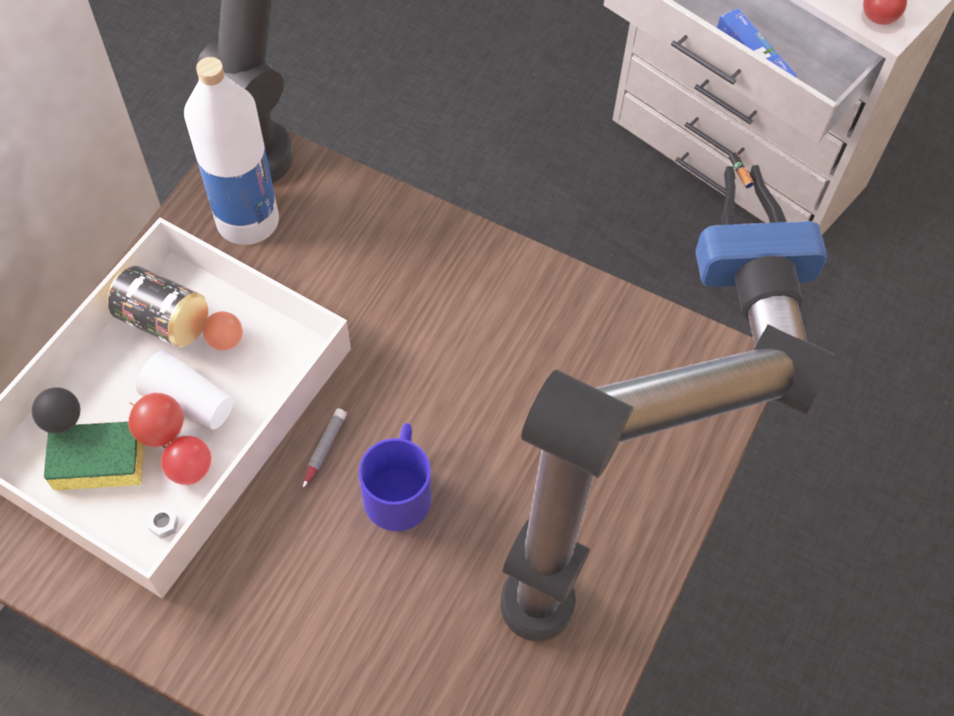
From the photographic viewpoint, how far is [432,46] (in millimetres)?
3064

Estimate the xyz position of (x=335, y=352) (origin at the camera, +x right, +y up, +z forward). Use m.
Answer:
(-0.182, 0.008, 1.576)

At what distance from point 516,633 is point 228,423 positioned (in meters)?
0.45

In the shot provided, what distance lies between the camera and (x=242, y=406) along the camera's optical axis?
157.5cm

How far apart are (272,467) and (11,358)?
713 millimetres

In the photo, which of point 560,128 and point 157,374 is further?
point 560,128

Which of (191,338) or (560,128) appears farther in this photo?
(560,128)

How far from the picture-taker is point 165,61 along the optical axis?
3.02m

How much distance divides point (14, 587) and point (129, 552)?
13.9 cm

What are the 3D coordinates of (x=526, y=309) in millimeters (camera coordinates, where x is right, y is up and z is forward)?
(67, 65, 1656)

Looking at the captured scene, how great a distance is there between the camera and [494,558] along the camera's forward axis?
1487 millimetres

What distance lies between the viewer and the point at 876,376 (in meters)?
2.64

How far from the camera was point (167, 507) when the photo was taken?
4.883 feet

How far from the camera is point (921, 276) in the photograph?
108.86 inches

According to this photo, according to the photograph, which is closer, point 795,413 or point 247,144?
point 247,144

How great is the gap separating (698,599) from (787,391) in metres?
1.30

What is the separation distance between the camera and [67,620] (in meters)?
1.44
